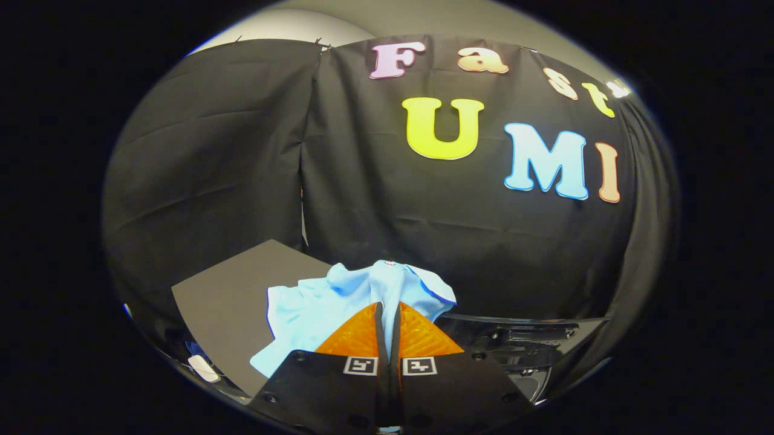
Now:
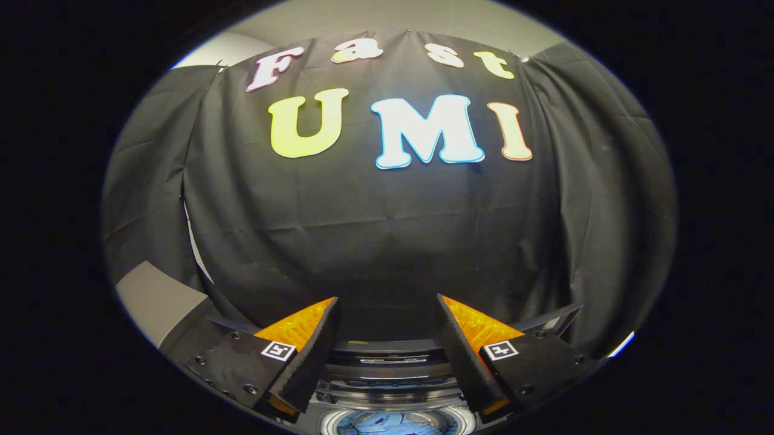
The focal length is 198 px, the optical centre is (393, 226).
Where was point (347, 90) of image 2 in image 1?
[482, 105]
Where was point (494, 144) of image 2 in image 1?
[595, 183]
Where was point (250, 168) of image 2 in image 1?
[381, 158]
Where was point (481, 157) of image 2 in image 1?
[585, 196]
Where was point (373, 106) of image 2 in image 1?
[507, 127]
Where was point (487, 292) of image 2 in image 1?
[550, 306]
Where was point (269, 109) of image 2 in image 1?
[403, 103]
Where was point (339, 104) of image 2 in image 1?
[476, 117]
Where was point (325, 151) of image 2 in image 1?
[459, 159]
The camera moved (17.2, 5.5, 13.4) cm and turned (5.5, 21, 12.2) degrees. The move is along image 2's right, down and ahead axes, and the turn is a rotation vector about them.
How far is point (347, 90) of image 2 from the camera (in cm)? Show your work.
Same point in image 1: (482, 105)
Lens distortion: too large to triangulate
Depth ≈ 54.8 cm
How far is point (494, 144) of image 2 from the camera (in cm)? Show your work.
Same point in image 1: (595, 183)
Lens distortion: too large to triangulate
Depth ≈ 56.5 cm
